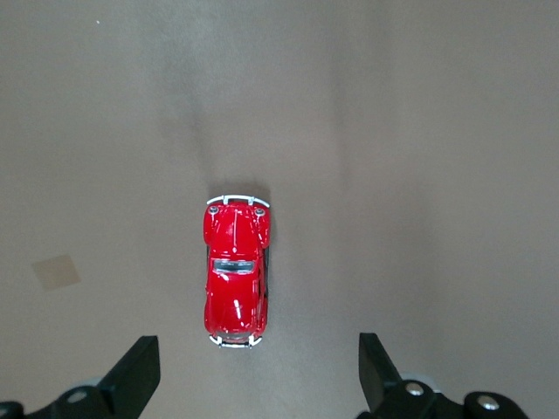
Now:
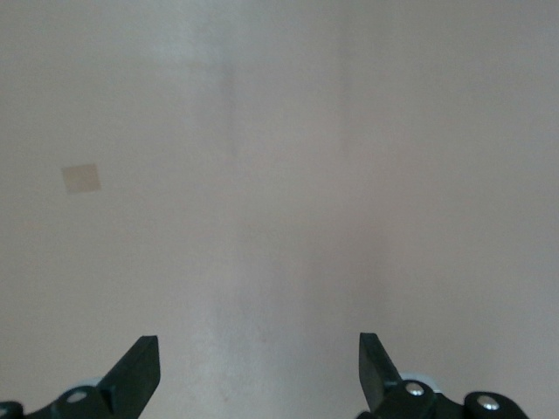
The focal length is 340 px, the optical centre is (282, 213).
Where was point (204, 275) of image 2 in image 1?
[215, 357]
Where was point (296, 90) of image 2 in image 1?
[291, 130]
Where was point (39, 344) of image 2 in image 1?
out of view
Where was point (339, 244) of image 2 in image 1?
[368, 304]
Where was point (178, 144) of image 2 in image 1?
[158, 217]
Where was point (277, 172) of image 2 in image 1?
[281, 232]
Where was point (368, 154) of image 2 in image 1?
[392, 193]
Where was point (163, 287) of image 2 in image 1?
[171, 375]
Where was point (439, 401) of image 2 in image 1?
on the gripper
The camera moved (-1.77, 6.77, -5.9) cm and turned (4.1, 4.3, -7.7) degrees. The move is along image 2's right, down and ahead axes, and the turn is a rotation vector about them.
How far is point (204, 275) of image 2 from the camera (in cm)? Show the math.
Match in image 1: (215, 357)
Lens distortion: small
Without the rotation = (215, 357) rotated by (-4.1, -4.3, 7.7) degrees = (164, 377)
Disparity in y = 377 − 275 = 102 px
Pixels from centre = 377 − 213 = 164 px
Depth = (focal length × move down − pixels from centre × move ahead) ÷ disparity = (340 × 6.77 − 164 × (-5.9)) ÷ 102 = (2301.8 − (-967.6)) ÷ 102 = 3269.4 ÷ 102 = 32.1 cm
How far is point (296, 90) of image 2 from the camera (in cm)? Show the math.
Match in image 1: (291, 130)
Lens distortion: small
Without the rotation = (291, 130) rotated by (-4.1, -4.3, 7.7) degrees = (275, 156)
Disparity in y = 156 − 90 = 66 px
Pixels from centre = 156 − 213 = -57 px
Depth = (focal length × move down − pixels from centre × move ahead) ÷ disparity = (340 × 6.77 − (-57) × (-5.9)) ÷ 66 = (2301.8 − 336.3) ÷ 66 = 1965.5 ÷ 66 = 29.8 cm
